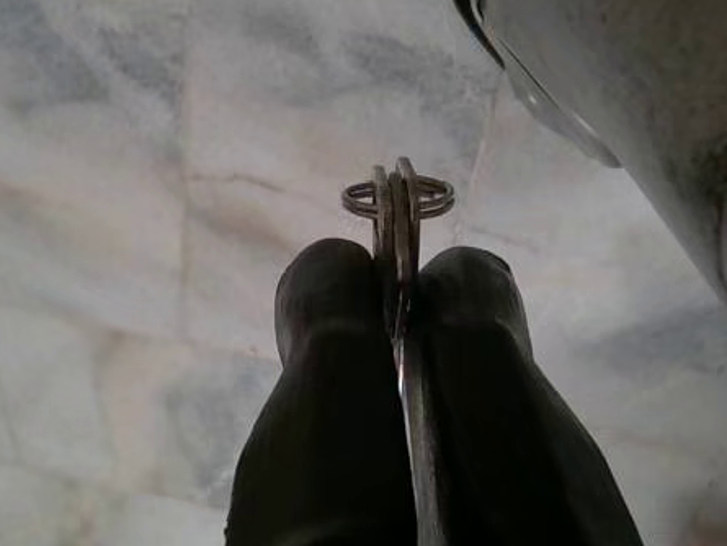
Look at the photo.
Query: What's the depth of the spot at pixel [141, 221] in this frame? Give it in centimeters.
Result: 69cm
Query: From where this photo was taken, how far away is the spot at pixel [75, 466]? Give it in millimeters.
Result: 880mm
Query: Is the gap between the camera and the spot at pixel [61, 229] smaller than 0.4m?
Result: No
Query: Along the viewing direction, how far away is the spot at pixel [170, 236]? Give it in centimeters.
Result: 69cm
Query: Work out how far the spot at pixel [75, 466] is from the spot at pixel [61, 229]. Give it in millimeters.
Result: 352mm
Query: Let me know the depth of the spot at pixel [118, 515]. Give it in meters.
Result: 0.90m
